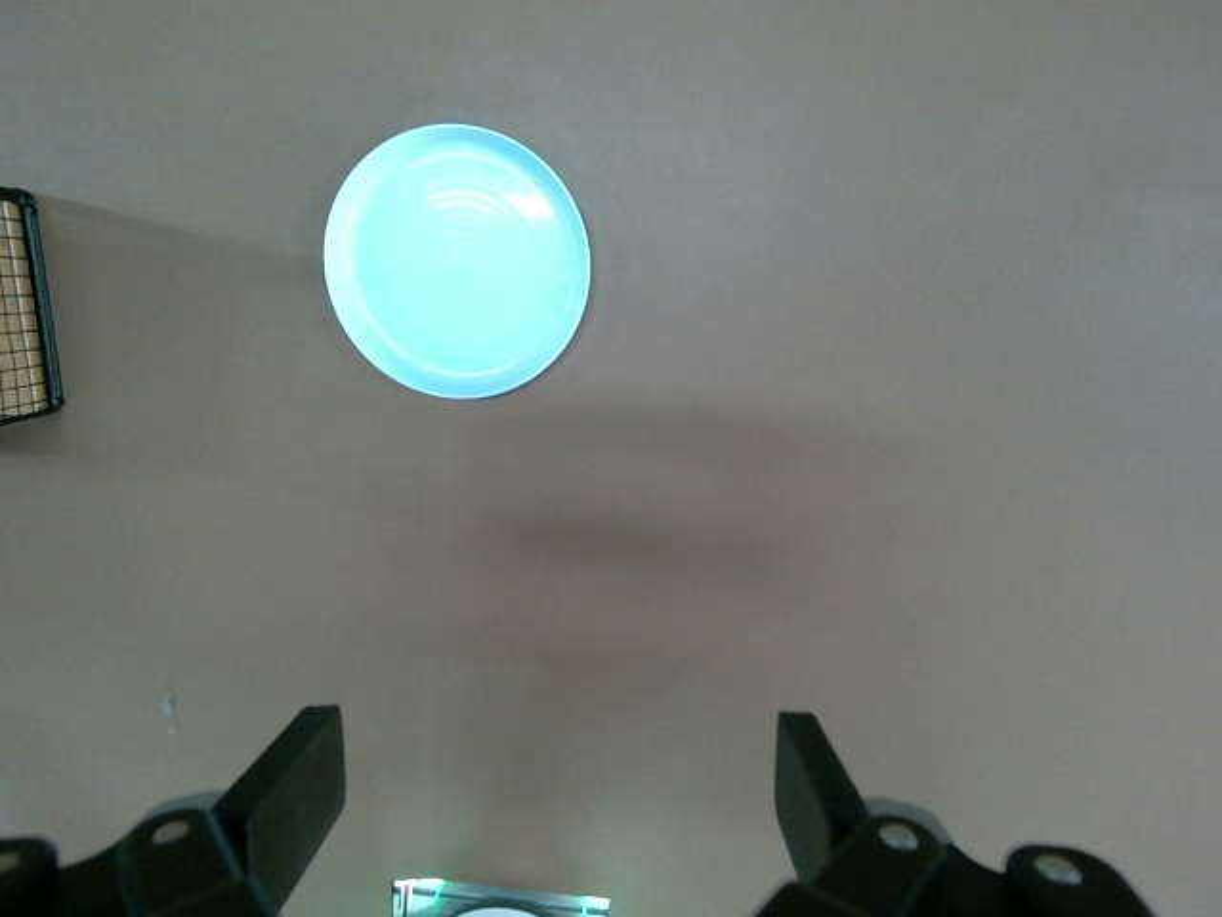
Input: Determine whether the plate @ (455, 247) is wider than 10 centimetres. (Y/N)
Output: Y
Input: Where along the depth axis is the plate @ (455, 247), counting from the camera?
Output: 0.522 metres
